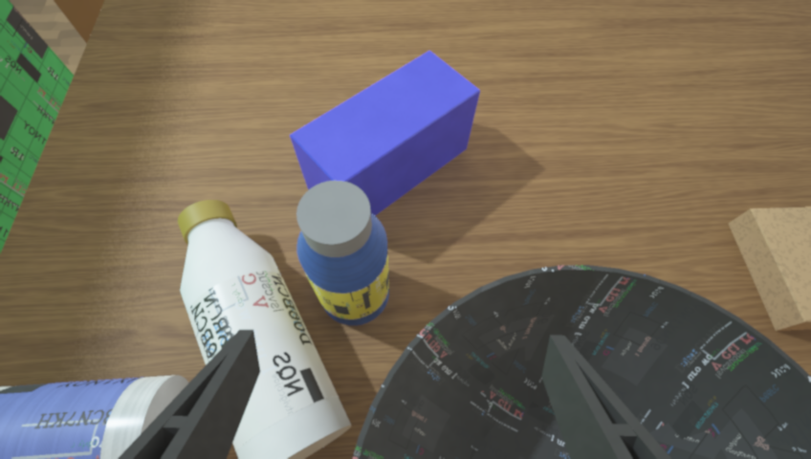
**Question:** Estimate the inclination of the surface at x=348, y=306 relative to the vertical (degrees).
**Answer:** roughly 0°

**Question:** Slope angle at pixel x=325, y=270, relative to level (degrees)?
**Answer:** roughly 68°

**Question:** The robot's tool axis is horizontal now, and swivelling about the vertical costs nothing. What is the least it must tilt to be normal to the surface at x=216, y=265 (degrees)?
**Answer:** roughly 88°

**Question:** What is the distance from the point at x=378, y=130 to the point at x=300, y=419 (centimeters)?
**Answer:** roughly 15.6 cm

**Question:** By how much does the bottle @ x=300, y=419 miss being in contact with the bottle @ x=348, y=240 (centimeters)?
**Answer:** roughly 1.3 cm

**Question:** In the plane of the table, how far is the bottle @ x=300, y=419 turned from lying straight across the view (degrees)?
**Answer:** roughly 60°

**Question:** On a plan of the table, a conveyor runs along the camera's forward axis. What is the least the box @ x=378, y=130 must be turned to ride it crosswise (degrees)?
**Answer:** roughly 41°

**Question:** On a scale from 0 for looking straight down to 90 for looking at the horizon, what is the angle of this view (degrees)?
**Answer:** roughly 27°

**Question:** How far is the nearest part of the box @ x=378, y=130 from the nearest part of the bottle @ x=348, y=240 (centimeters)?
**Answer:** roughly 1.8 cm

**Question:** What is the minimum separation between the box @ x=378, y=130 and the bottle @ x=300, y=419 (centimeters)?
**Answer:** roughly 4.8 cm

